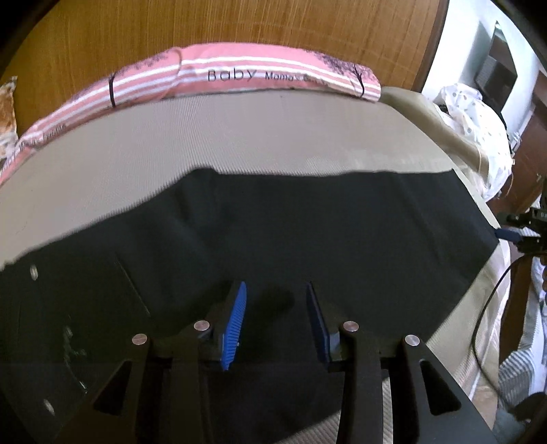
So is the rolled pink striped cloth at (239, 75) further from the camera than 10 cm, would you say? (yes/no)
yes
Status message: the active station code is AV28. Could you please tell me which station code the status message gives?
The active station code is AV28.
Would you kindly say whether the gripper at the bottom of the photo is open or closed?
The gripper is open, with a gap between its fingers.
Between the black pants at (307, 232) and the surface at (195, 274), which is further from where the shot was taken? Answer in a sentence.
I think the black pants at (307, 232).
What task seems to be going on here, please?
Handling or folding a dark garment
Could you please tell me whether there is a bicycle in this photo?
No, there is no bicycle in view.
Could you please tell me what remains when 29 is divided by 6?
A remainder of 5
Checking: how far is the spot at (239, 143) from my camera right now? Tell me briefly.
Maybe 25.8 cm.
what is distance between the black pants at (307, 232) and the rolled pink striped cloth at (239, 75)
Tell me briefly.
Just about 34.4 cm.
